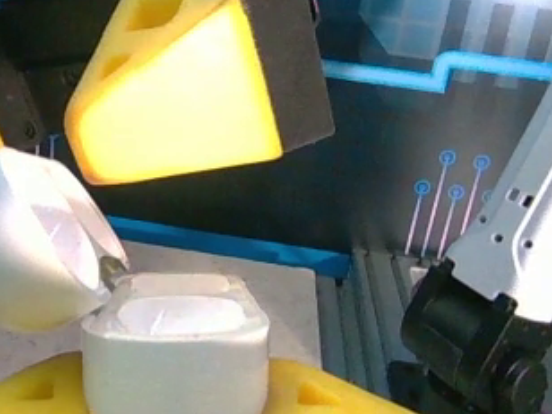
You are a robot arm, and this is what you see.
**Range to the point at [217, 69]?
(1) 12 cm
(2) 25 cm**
1

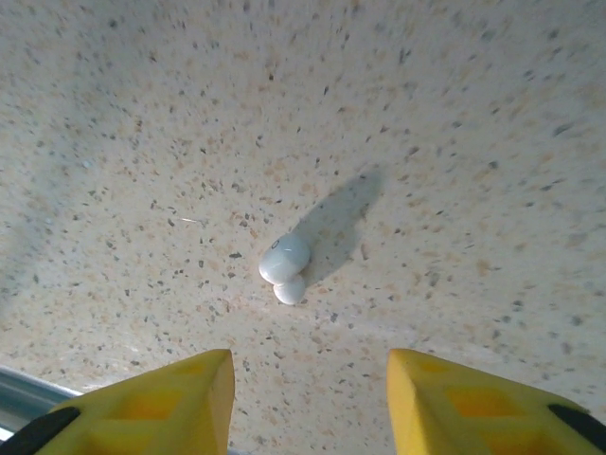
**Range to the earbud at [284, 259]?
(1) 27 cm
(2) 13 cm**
2

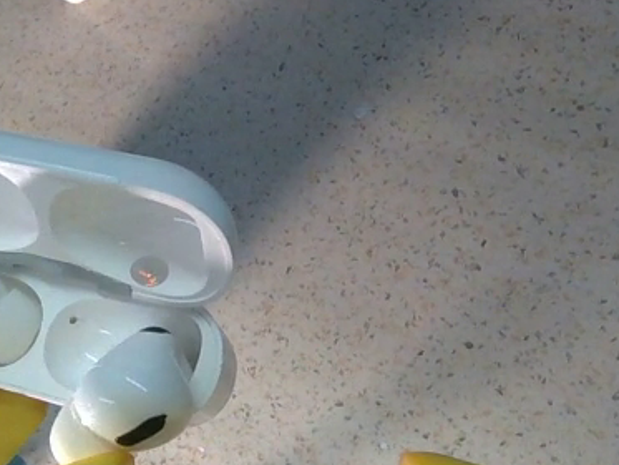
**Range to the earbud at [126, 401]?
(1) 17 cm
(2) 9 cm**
2

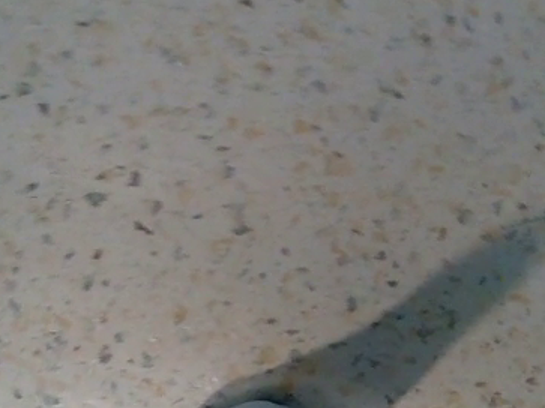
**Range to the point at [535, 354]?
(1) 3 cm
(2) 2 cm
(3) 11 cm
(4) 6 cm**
3

